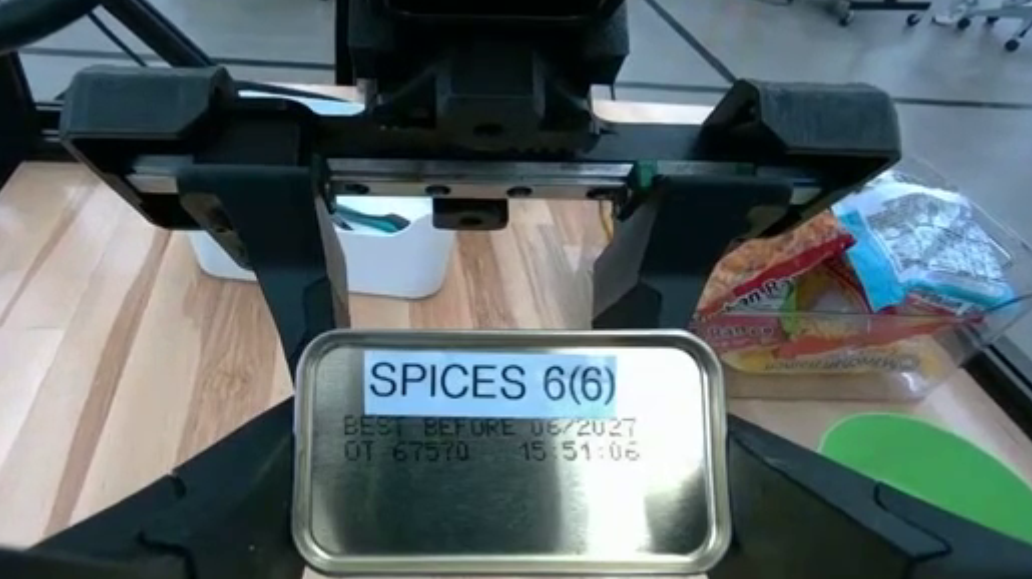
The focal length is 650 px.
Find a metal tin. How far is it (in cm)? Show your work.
Pixel: (513, 457)
Opposite edges: (297, 452), (724, 452)
Span in pixels = 724 - 297 = 427 px
Actual span ≈ 5.7 cm
Depth = focal length * actual span / span in pixels = 650 * 5.7 / 427 = 8.7 cm
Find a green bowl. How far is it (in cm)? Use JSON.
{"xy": [892, 447], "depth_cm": 36.5}
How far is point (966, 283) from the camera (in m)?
0.365
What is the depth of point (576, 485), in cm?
8.7
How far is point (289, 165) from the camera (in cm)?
13.5
